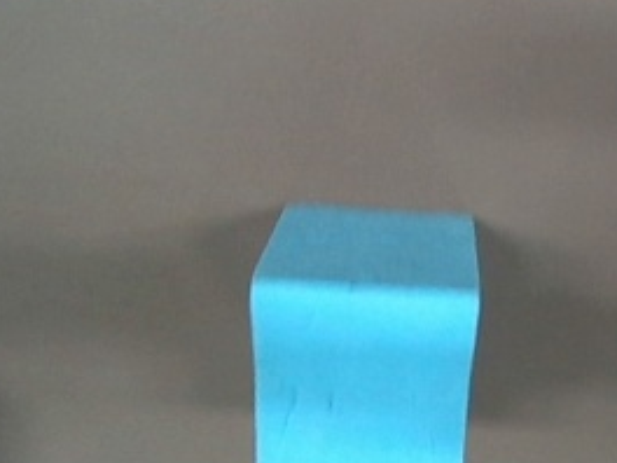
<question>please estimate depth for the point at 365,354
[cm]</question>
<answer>23.8 centimetres</answer>
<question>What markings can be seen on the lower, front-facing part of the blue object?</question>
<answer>It has a few short, thin dark lines that look like small creases or scratches.</answer>
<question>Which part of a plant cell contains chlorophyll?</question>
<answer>The chloroplast</answer>
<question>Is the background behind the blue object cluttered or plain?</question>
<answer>Plain</answer>
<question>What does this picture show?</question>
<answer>A bright blue object with a darker blue top face stands out against a plain, slightly blurry grey-brown background.</answer>
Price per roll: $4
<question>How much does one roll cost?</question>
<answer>One roll costs $4.</answer>
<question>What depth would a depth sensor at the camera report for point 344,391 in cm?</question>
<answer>24.3 centimetres</answer>
